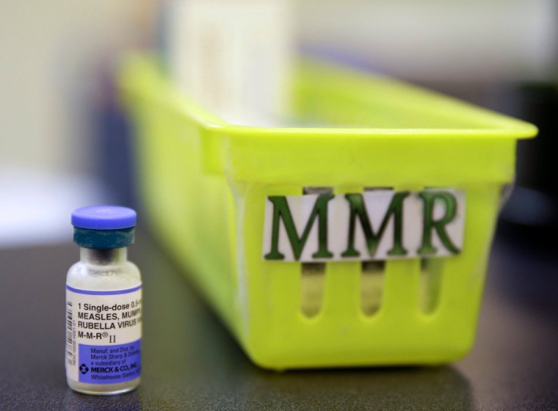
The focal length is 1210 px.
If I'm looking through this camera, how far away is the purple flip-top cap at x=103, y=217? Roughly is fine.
27 cm
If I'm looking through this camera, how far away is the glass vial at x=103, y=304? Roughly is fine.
26 cm
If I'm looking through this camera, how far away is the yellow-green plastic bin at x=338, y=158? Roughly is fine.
27 cm
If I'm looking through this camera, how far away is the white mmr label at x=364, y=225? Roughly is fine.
28 cm
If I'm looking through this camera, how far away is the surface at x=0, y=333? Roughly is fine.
32 cm
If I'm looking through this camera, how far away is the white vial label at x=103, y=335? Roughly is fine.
26 cm
